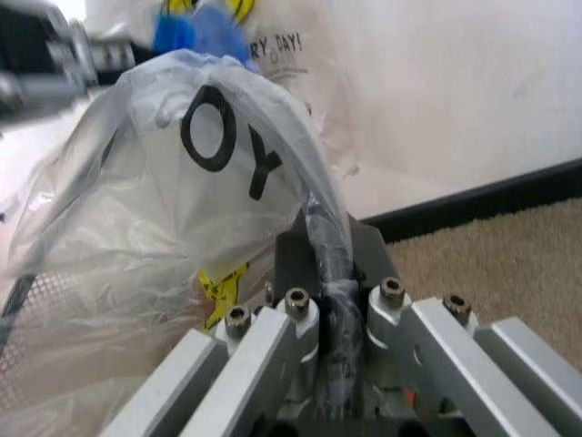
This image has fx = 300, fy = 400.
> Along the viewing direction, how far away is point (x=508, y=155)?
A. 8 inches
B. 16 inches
B
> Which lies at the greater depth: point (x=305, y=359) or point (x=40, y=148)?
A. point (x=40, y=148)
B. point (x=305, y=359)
A
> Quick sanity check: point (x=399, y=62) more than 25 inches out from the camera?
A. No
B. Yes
A
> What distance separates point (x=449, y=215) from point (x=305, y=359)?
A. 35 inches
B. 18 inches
B
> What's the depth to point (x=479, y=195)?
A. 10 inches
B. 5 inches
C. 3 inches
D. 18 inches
D
